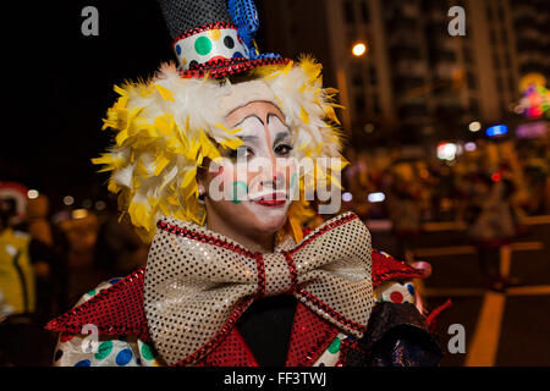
| physical length of the red hat brim | 0.16 metres |
| the large sequined bow tie len | 0.30 metres |
| distance the hat band at (209,47) to the red hat brim at (230,67) | 0.07 metres |
